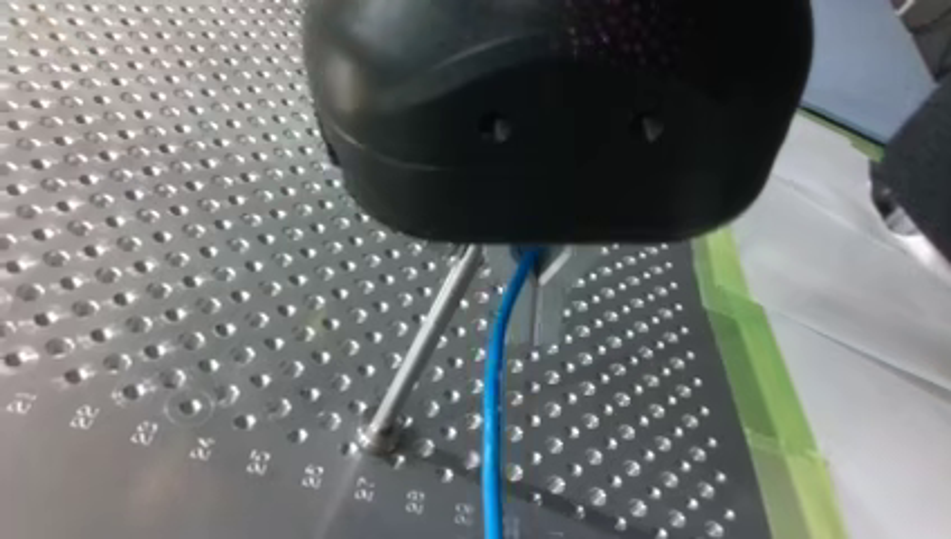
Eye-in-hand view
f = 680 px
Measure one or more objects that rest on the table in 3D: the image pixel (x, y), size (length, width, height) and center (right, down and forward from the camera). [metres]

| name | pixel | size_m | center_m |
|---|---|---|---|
| metal rod | [380, 434] | [0.011, 0.011, 0.102] | [-0.022, 0.035, 0.239] |

